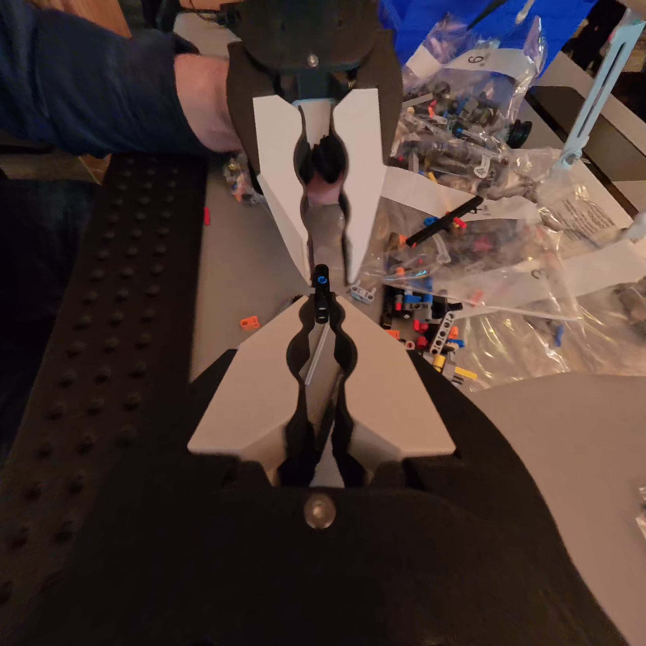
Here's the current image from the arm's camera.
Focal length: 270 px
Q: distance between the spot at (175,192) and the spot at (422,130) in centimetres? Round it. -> 30 centimeters
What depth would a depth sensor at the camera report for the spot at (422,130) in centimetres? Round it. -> 34 centimeters
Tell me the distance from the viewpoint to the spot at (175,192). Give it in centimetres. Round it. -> 27 centimeters
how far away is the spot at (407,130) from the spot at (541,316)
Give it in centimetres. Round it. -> 27 centimeters
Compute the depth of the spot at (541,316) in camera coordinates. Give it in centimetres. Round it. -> 24 centimeters
